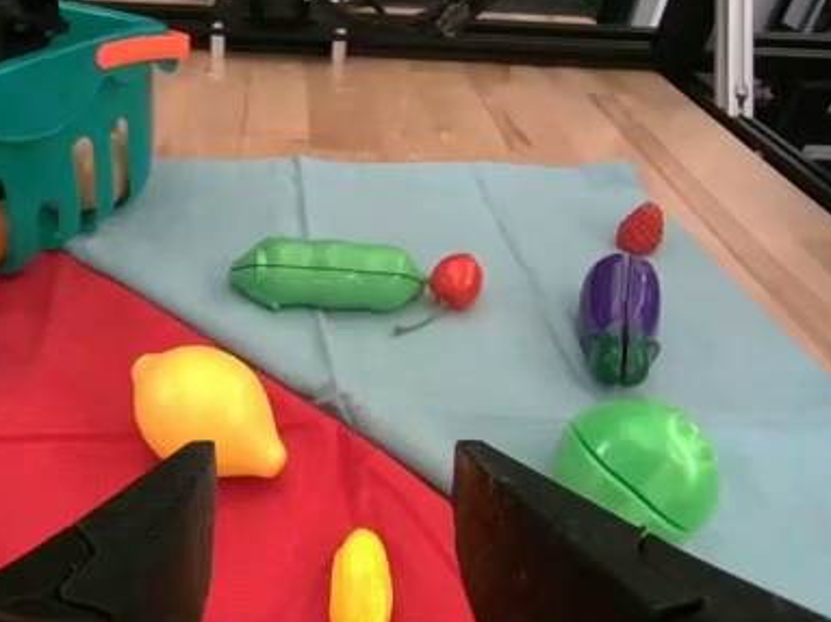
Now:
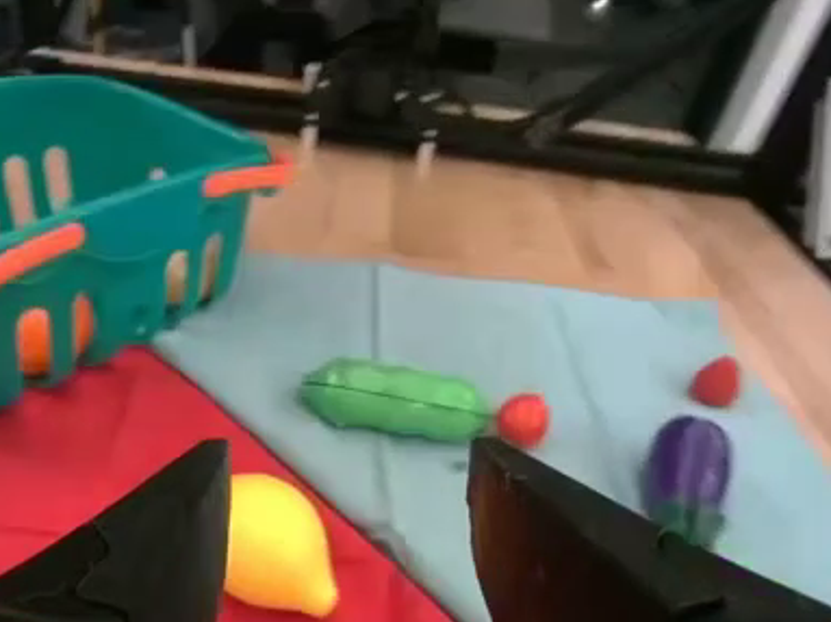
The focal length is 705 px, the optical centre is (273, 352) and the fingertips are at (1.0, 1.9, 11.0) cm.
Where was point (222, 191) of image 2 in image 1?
[118, 63]
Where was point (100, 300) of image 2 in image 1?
[4, 192]
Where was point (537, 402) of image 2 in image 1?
[469, 260]
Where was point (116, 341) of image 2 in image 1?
[29, 242]
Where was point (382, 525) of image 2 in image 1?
[326, 389]
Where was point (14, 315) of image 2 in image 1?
out of view
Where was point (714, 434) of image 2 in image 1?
[642, 271]
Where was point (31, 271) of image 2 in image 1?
out of view
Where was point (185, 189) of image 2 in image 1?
[77, 59]
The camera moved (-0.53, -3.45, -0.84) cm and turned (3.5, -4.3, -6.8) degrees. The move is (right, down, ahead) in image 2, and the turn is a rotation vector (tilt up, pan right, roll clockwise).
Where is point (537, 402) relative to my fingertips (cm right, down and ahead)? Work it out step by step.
Match in image 1: (469, 260)
Lens distortion: small
Without the rotation = (469, 260) rotated by (-3.5, 4.3, 6.8) degrees = (533, 329)
Disparity in y = 329 - 402 = -73 px
Pixels from centre = 329 - 352 = -23 px
Depth = (focal length · move down - pixels from centre · move ahead) / disparity = (705 · (-3.45) - (-23) · (-0.84)) / (-73) = (-2432.25 - 19.32) / (-73) = -2451.57 / (-73) = 33.6 cm
Right of the camera = (x - centre x) · depth / focal length = (537 - 273) · 33.6 / 705 = 12.6 cm
Down from the camera = (y - centre y) · depth / focal length = (402 - 352) · 33.6 / 705 = 2.4 cm
Offset = (right, down, depth) - fingertips = (12.6, 2.4, 33.6) - (1.0, 1.9, 11.0) = (11.6, 0.5, 22.6) cm
Would closing now pinch that exact spot? no
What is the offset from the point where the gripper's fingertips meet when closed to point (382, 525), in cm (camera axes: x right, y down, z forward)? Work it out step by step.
Match in image 1: (326, 389)
Lens distortion: small
Without the rotation = (326, 389) rotated by (-3.5, 4.3, 6.8) degrees = (373, 442)
Disparity in y = 442 - 525 = -83 px
Pixels from centre = 442 - 352 = 90 px
Depth = (focal length · move down - pixels from centre · move ahead) / disparity = (705 · (-3.45) - 90 · (-0.84)) / (-83) = (-2432.25 - (-75.6)) / (-83) = -2356.65 / (-83) = 28.4 cm
Right of the camera = (x - centre x) · depth / focal length = (382 - 273) · 28.4 / 705 = 4.4 cm
Down from the camera = (y - centre y) · depth / focal length = (525 - 352) · 28.4 / 705 = 7.0 cm
Offset = (right, down, depth) - fingertips = (4.4, 7.0, 28.4) - (1.0, 1.9, 11.0) = (3.4, 5.1, 17.4) cm
Would closing now pinch that exact spot? no
